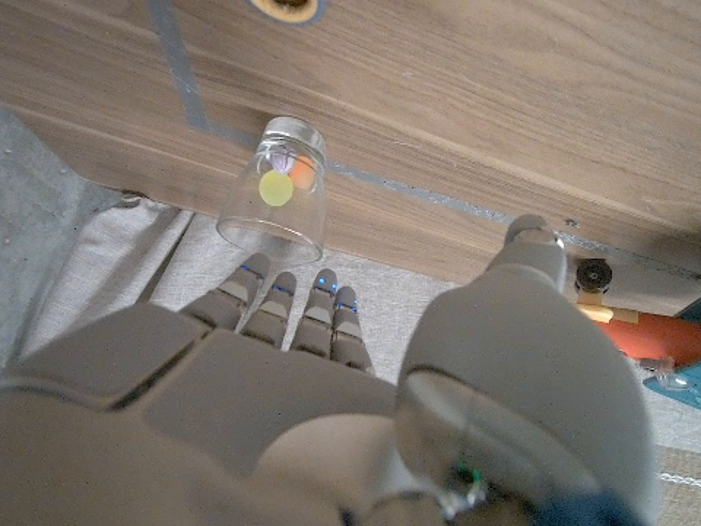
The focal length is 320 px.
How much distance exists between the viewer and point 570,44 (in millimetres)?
194

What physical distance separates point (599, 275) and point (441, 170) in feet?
0.92

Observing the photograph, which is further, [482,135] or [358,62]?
[482,135]

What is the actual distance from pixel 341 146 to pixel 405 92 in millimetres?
90

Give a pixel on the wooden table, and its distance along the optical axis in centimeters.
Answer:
(544,119), 24.6 centimeters

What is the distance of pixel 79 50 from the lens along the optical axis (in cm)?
27.5

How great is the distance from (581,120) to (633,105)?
29mm

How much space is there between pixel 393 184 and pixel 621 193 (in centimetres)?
21.8

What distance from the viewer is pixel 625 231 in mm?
362

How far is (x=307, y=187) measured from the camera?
284 millimetres

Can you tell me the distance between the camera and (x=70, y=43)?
10.59 inches

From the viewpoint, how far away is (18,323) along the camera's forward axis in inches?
17.72

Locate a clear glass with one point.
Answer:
(273, 186)

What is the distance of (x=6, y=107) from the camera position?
37.3cm

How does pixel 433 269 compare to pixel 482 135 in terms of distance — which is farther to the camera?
pixel 433 269

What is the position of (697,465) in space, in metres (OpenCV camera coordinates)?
(0.731, 0.394, 0.654)

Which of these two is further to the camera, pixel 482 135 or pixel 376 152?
pixel 376 152

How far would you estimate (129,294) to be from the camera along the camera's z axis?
50.4cm

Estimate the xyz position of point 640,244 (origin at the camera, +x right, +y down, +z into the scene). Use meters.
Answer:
(0.348, -0.020, 0.382)
